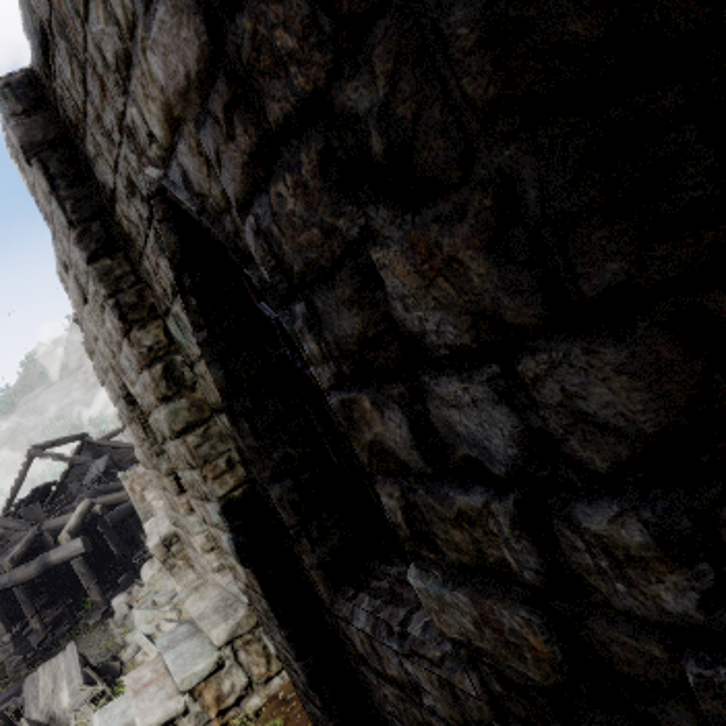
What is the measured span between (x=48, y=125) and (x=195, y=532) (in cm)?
750

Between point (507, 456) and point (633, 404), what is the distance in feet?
1.38

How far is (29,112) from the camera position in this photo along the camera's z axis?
18.3 ft

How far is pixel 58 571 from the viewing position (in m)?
21.7

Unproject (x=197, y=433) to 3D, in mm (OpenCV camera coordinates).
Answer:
(-1477, 642, 5711)

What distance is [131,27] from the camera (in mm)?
3340

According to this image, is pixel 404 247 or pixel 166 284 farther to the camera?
pixel 166 284

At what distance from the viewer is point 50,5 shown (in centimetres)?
434

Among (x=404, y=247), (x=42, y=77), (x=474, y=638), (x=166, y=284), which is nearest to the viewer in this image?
(x=404, y=247)

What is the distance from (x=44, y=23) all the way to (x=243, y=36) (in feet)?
12.5

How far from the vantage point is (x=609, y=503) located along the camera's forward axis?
1.36 metres

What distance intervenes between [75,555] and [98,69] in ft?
62.2

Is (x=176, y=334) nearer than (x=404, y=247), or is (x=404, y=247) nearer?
(x=404, y=247)

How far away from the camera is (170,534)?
14.0m

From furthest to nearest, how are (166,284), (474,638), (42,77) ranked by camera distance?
(42,77) → (166,284) → (474,638)

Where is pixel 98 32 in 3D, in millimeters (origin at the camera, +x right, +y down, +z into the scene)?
(-1490, -1818, 3782)

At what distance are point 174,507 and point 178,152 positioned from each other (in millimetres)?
9732

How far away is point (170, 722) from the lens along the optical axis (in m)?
8.55

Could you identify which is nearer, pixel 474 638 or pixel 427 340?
pixel 427 340

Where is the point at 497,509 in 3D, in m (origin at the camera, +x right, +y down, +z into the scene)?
(0.34, 0.38, 1.71)

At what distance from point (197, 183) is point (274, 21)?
2037 mm

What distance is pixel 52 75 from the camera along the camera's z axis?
5.14 meters

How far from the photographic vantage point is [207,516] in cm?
643
